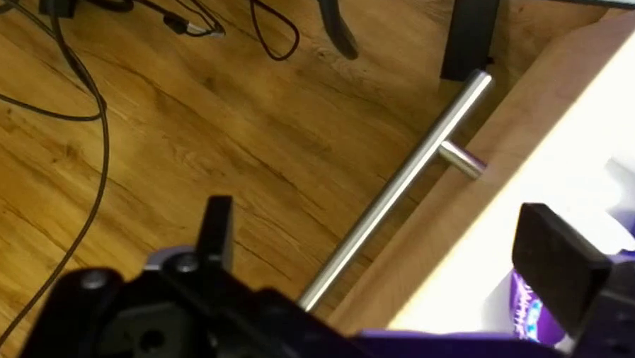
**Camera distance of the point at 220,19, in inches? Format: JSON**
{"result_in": 40.0}

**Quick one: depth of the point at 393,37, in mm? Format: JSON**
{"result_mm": 990}

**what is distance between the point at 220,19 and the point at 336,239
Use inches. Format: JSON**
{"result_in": 19.8}

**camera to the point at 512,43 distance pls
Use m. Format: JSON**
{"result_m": 0.970}

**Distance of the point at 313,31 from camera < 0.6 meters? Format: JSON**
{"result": false}

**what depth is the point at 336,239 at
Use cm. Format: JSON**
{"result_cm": 107.4}

